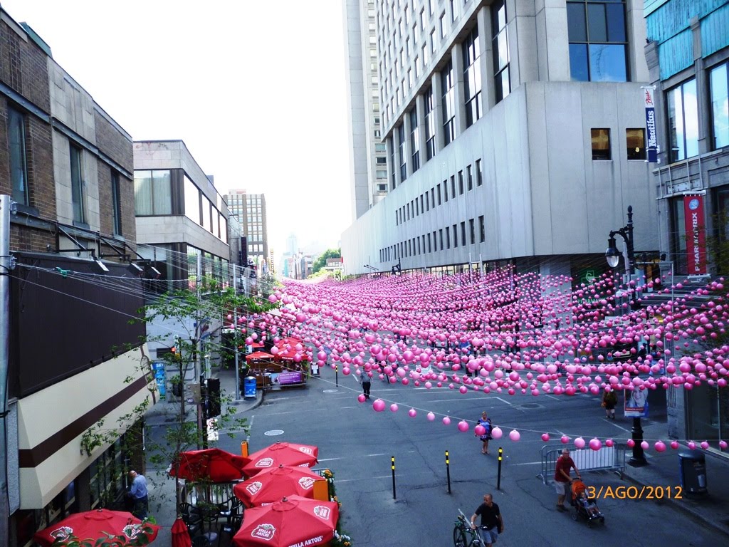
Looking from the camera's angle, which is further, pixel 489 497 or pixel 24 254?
pixel 489 497

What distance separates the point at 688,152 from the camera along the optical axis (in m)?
17.2

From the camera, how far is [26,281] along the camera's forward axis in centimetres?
824

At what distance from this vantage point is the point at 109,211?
15641mm

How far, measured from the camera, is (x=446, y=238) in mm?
41156

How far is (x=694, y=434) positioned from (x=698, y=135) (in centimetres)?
882

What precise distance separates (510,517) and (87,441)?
28.6 ft

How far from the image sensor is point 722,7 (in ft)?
49.5

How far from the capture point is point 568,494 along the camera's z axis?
41.7ft

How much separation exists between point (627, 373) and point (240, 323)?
1560 cm

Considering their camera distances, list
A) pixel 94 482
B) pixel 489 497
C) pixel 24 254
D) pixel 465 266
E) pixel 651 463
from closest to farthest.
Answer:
pixel 24 254 < pixel 489 497 < pixel 94 482 < pixel 651 463 < pixel 465 266

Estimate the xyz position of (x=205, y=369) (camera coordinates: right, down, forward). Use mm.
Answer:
(-5101, 3070, 17891)

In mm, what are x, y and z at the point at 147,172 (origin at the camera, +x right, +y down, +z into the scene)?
(-11120, -5167, 28625)

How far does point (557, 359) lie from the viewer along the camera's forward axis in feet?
51.8

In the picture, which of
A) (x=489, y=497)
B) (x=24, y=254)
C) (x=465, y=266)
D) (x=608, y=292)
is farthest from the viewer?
(x=465, y=266)

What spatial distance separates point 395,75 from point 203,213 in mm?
30422

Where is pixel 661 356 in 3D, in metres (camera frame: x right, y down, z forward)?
(8.93, 2.49, 16.77)

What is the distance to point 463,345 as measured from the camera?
1149 inches

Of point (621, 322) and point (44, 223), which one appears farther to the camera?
point (621, 322)

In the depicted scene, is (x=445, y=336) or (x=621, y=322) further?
(x=621, y=322)

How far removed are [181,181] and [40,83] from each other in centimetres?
1823

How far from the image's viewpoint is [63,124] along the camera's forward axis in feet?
40.0

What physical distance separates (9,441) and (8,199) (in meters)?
3.21
